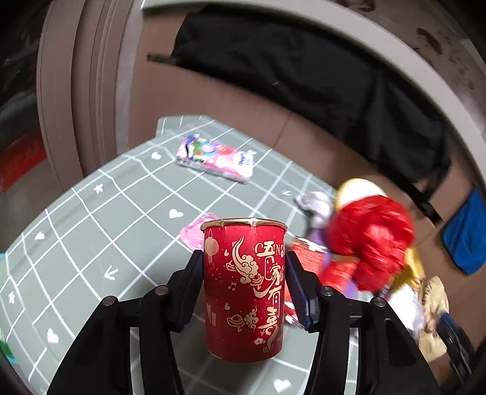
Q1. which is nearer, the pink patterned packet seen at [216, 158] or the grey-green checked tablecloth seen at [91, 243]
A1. the grey-green checked tablecloth

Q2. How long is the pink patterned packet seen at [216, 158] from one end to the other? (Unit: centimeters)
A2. 11.2 cm

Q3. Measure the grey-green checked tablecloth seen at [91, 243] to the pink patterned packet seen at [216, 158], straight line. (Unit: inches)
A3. 7.5 in

